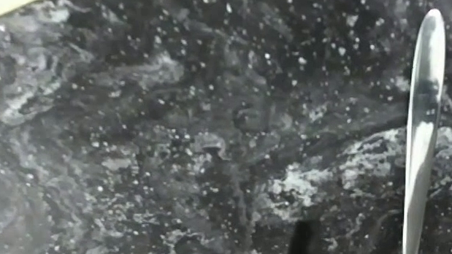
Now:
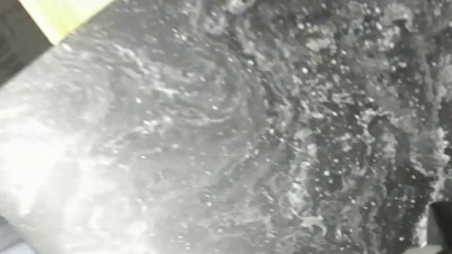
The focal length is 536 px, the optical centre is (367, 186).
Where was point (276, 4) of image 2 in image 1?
[64, 119]
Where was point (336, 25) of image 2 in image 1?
[140, 146]
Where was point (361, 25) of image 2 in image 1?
[168, 149]
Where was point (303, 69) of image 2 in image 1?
[98, 187]
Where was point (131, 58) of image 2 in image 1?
out of view
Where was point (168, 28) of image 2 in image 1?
out of view
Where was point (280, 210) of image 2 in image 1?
out of view
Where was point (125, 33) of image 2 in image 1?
out of view
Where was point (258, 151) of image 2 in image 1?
out of view
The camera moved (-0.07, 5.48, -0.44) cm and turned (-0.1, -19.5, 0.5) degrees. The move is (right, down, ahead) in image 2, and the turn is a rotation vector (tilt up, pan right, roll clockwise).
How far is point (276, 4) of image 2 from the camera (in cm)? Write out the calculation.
In image 1: (64, 119)
Lens distortion: small
With the camera's turn undone = (64, 119) rotated by (0.1, 19.5, -0.5) degrees = (272, 127)
Parallax in y = 127 - 4 = 123 px
Pixels from centre = 127 - 186 = -59 px
Depth = (focal length * move down - pixels from centre * move ahead) / parallax = (536 * 5.48 - (-59) * (-0.44)) / 123 = (2937.28 - 25.96) / 123 = 2911.32 / 123 = 23.7 cm
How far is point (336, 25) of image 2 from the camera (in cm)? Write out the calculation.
In image 1: (140, 146)
Lens distortion: small
With the camera's turn undone = (140, 146) rotated by (0.1, 19.5, -0.5) degrees = (334, 149)
Parallax in y = 149 - 25 = 124 px
Pixels from centre = 149 - 186 = -37 px
Depth = (focal length * move down - pixels from centre * move ahead) / parallax = (536 * 5.48 - (-37) * (-0.44)) / 124 = (2937.28 - 16.28) / 124 = 2921 / 124 = 23.6 cm
